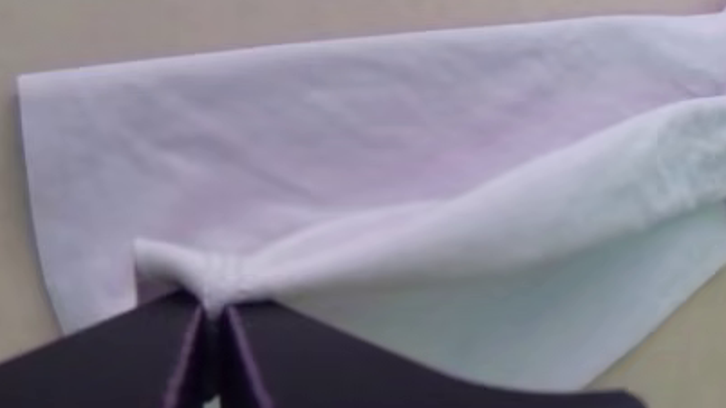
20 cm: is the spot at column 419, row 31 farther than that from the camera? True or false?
True
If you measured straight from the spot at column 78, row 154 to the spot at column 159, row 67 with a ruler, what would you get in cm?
4.6 cm
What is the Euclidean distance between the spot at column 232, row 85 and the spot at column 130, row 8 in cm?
5.1 cm
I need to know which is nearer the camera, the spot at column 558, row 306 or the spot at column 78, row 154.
The spot at column 78, row 154
